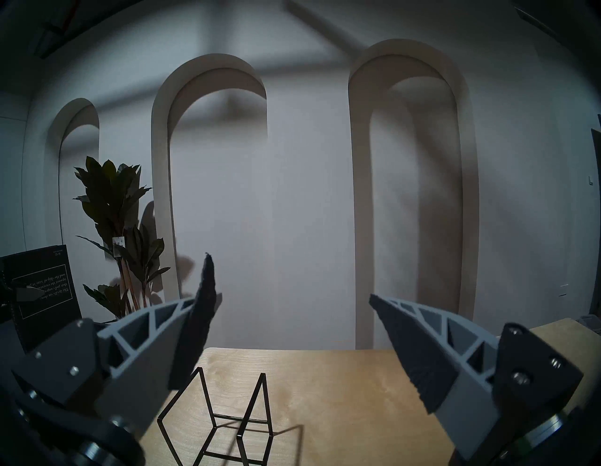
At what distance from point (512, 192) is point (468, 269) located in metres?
0.58

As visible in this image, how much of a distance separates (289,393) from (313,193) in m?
1.07

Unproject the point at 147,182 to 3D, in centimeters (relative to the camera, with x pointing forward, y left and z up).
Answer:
(143.2, 99.7, 33.2)

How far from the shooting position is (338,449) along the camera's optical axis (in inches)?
12.33

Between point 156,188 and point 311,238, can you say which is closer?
point 311,238

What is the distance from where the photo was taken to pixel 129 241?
1.39 metres

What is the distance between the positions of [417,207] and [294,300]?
1.03 meters

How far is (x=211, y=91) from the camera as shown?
1.53 metres

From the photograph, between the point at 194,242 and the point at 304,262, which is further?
the point at 194,242

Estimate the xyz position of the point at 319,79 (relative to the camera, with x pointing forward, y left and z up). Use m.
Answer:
(1.290, -0.132, 0.918)

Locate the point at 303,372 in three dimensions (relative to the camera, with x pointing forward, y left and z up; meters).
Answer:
(0.512, -0.014, -0.329)

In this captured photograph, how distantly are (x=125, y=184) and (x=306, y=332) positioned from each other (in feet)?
4.75

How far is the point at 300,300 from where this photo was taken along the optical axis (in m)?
1.43

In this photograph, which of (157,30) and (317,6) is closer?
(317,6)

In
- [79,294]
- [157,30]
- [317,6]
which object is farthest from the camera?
[79,294]

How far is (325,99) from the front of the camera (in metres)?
1.30

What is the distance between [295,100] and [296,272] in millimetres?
1042

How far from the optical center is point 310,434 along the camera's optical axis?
34.8 centimetres

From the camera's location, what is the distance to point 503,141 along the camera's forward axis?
1.22 meters

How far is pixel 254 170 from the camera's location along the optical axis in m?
1.56

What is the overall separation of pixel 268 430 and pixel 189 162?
1676mm

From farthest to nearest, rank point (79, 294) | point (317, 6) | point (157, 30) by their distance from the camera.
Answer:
point (79, 294) > point (157, 30) > point (317, 6)

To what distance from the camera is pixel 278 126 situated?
4.380 ft
